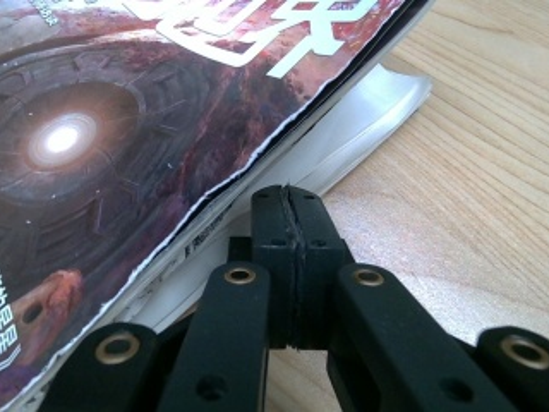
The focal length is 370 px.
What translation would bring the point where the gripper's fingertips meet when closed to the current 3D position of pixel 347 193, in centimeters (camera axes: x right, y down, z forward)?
(2.2, -1.1, 1.0)

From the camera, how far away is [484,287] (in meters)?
0.113

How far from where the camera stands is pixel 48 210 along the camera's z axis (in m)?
0.082

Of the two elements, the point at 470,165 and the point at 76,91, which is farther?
the point at 470,165

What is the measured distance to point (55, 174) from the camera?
0.086m

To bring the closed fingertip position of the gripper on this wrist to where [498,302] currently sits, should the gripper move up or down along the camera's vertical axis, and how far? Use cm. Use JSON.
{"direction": "down", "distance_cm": 2.2}

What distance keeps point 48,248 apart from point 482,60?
163mm

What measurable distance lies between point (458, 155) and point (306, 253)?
0.278ft

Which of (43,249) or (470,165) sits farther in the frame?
(470,165)

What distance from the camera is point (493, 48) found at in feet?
0.503

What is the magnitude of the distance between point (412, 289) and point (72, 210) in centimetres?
9.4

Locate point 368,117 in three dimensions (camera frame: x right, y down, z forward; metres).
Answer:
(0.033, -0.031, 0.133)

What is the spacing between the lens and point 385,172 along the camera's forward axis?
12.7 centimetres

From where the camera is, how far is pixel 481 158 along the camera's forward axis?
0.131 metres

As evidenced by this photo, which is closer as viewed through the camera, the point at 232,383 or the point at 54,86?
the point at 232,383

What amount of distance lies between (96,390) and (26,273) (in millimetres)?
44

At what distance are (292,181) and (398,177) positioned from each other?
0.041 meters

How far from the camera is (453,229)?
0.120m

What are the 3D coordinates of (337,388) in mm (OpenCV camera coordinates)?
(12, 35, 73)

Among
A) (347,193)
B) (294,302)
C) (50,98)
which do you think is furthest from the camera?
(347,193)

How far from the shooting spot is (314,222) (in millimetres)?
85

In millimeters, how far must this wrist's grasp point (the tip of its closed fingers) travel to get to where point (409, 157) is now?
52

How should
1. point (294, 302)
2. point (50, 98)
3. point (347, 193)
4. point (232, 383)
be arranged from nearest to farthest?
point (232, 383), point (294, 302), point (50, 98), point (347, 193)

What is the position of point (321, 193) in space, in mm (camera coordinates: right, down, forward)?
(15, -4, 118)

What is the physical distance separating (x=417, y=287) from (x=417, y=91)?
2.88 inches

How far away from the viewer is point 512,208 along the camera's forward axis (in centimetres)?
12.4

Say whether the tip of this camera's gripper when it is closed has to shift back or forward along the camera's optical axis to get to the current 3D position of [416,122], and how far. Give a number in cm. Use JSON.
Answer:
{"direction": "forward", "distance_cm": 2.3}
